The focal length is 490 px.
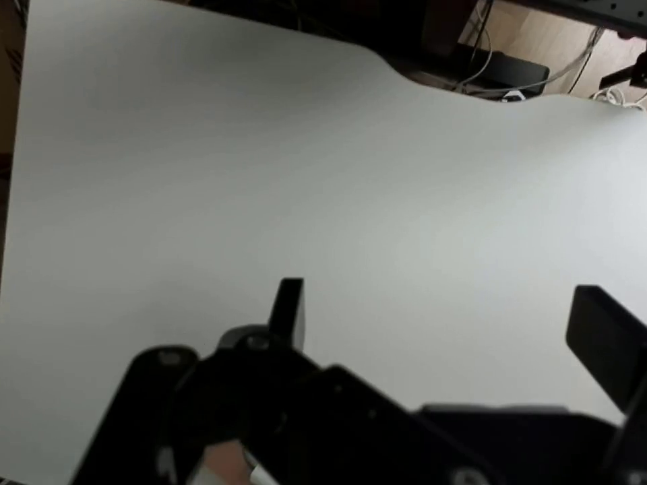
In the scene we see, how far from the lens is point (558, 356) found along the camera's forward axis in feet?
2.227

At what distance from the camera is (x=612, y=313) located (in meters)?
0.133

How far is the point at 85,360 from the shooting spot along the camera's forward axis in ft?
2.564

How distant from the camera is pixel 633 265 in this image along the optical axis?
644 millimetres

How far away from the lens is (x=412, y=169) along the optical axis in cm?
66.2

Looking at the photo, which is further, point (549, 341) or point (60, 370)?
point (60, 370)

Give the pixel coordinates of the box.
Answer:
[226, 461]

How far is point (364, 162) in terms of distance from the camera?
2.194ft

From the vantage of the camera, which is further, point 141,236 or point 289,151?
point 141,236

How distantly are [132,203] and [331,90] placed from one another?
0.326 m

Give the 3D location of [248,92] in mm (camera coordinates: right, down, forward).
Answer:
(-101, -202, 674)

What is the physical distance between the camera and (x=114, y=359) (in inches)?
30.47

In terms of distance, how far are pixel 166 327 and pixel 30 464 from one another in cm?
35.5

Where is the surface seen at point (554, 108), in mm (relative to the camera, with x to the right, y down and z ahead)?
(298, -173, 627)

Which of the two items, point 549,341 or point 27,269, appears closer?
point 549,341

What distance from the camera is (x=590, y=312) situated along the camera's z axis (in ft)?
0.475

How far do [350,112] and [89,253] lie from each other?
0.433 meters

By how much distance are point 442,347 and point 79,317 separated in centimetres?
54.4
